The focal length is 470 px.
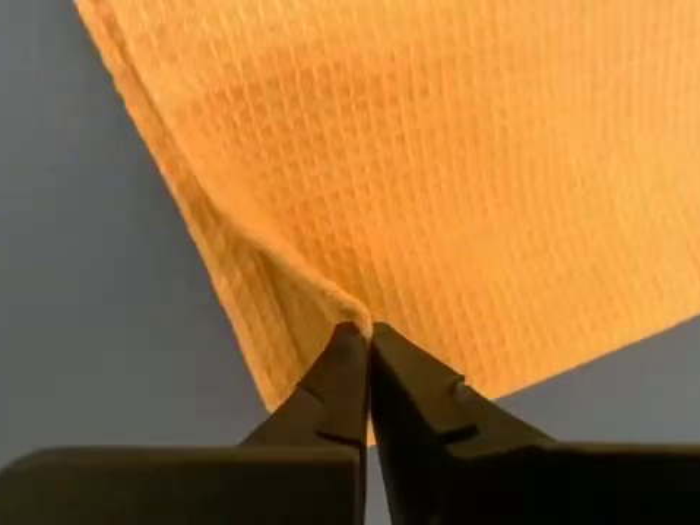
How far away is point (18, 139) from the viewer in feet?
0.274

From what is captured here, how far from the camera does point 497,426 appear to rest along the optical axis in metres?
0.062

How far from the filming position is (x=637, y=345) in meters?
0.167

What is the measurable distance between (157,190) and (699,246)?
16.1cm

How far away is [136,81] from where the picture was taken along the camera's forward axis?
8.7 cm

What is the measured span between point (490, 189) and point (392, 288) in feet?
0.118

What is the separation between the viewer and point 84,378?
0.334ft

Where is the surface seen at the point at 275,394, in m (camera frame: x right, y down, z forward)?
(-0.018, 0.032, 0.115)

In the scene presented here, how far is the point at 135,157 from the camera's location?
0.299 feet

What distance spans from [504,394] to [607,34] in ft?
0.332

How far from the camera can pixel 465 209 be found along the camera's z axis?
12.3 cm

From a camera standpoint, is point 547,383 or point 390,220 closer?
point 390,220

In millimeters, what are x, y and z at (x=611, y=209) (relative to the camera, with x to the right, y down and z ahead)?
(74, -15, 139)

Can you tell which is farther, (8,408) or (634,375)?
(634,375)

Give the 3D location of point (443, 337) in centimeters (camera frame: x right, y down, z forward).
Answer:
(2.5, 2.0, 12.9)

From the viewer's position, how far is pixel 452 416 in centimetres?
6.4

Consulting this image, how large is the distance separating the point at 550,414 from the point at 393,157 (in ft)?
0.348

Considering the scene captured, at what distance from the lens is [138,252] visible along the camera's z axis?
0.319 ft

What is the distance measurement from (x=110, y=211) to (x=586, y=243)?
125 mm

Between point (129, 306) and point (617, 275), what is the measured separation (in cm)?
13.6

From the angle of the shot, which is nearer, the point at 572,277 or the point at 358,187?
the point at 358,187

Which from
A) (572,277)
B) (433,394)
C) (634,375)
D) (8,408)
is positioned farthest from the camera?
(634,375)

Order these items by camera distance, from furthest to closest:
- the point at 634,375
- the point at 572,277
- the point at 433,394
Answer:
the point at 634,375, the point at 572,277, the point at 433,394
